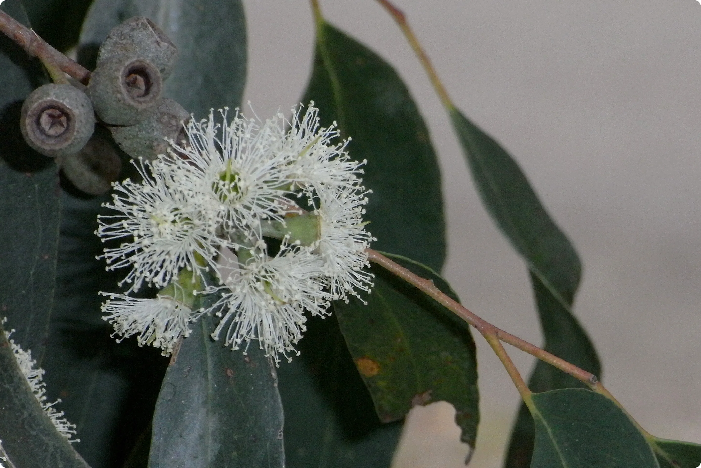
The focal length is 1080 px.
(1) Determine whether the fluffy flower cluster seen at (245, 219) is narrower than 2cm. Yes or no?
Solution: no
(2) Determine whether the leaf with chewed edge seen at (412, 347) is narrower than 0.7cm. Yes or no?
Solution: no
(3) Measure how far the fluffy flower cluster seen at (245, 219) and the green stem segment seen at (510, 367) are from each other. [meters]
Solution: roughly 0.046m
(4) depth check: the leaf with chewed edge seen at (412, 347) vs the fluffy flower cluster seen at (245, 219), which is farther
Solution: the leaf with chewed edge
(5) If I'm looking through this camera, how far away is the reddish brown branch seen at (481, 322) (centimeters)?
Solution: roughly 16.1cm
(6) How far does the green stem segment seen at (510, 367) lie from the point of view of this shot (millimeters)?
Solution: roughly 164mm
